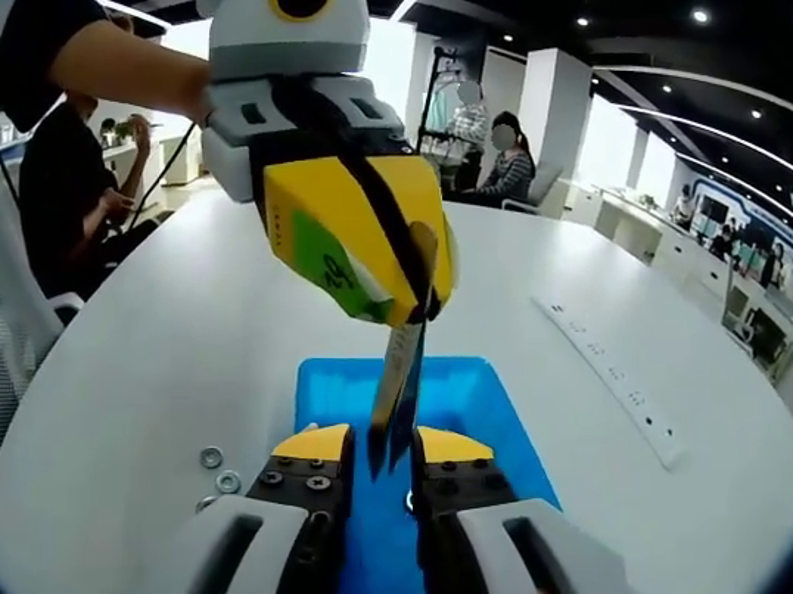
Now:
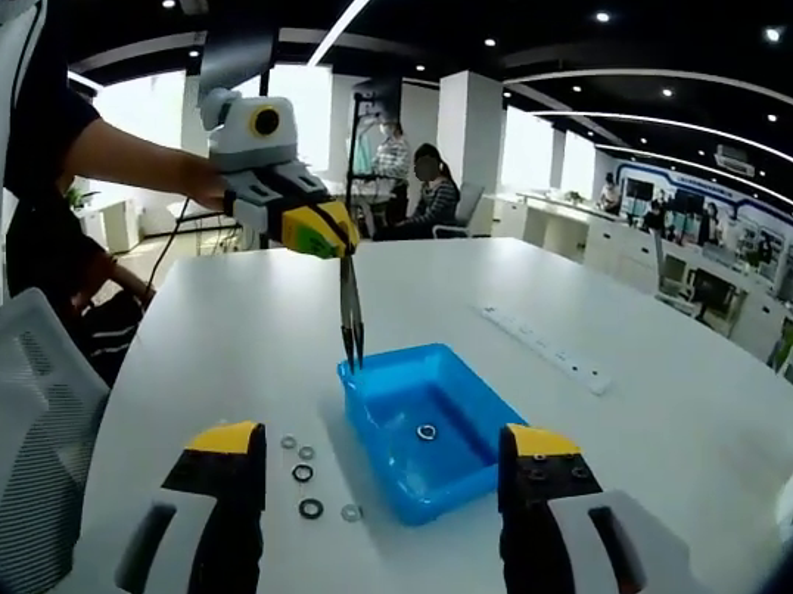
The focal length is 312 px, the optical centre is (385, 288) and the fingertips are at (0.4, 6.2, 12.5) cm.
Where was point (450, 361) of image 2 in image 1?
[488, 389]
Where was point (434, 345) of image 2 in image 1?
[471, 359]
